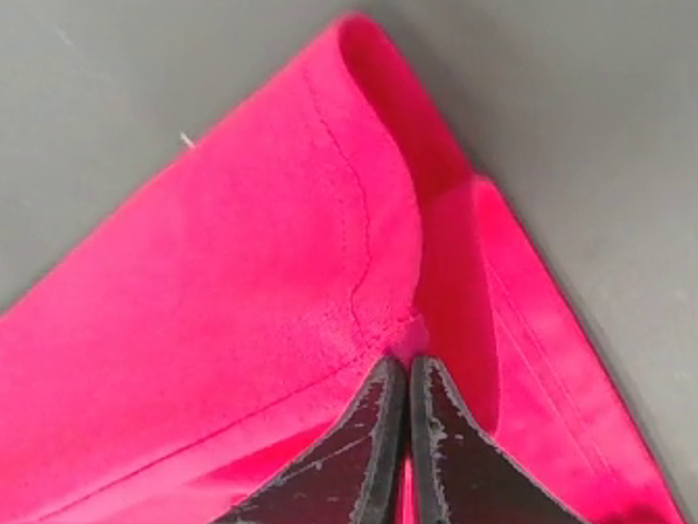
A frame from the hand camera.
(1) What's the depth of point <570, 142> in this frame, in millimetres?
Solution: About 194 mm from the camera.
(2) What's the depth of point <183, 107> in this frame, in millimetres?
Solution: 235 mm from the camera.
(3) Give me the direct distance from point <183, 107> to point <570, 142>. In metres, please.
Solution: Looks like 0.109 m.
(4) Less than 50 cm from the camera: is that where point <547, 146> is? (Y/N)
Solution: Y
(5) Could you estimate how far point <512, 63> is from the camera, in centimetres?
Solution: Its depth is about 19.4 cm.
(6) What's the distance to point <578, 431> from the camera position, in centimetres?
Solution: It's 21.3 cm away.
